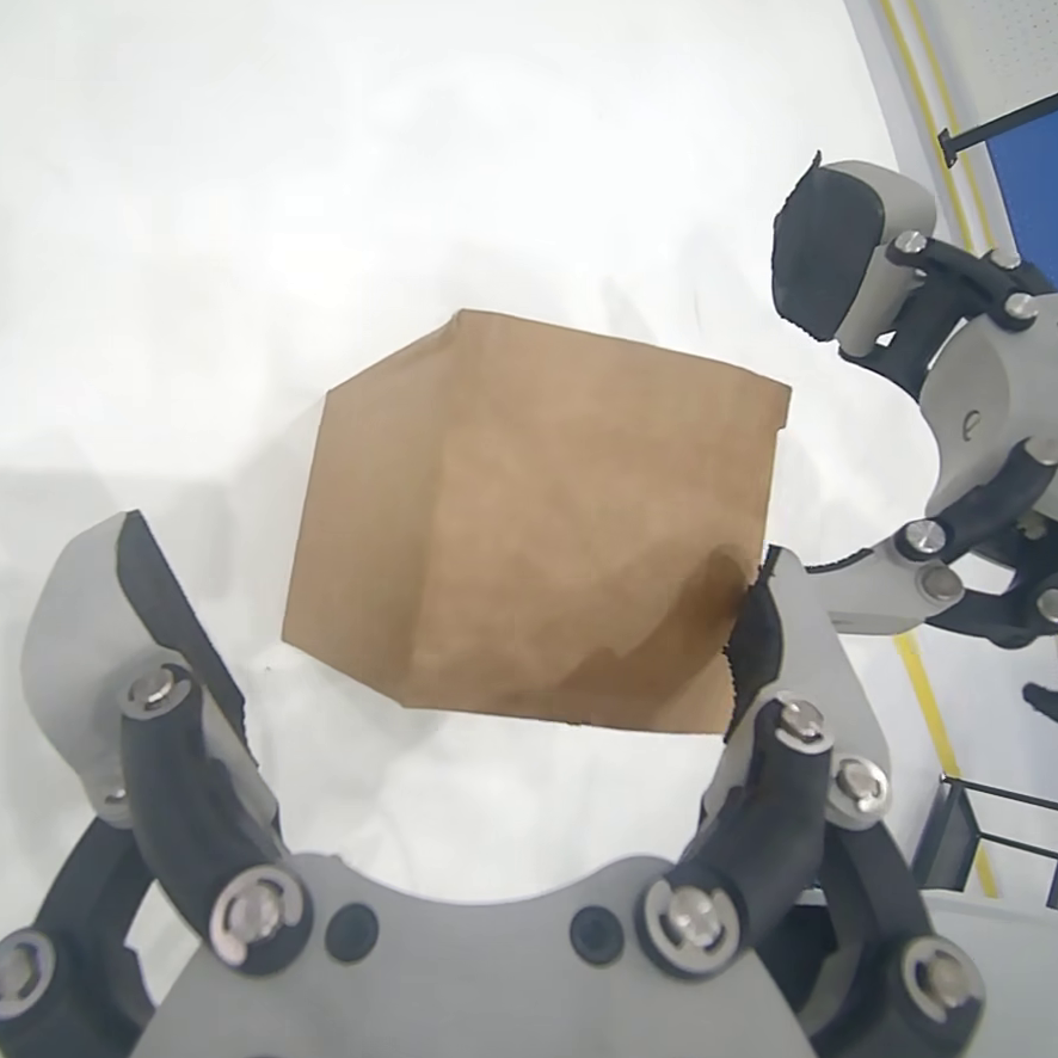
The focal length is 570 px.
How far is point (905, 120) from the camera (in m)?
2.071
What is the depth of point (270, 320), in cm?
16.6
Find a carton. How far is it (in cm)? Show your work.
Position in the image: (539, 522)
Edges: (495, 714), (571, 329)
Size in pixels = √((571 − 495)² + (714 − 329)²) = 392 px
Physical size ≈ 7.5 cm
Distance = focal length × physical size ÷ size in pixels = 570 × 7.5 ÷ 392 = 10.9 cm
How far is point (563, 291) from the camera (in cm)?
23.4
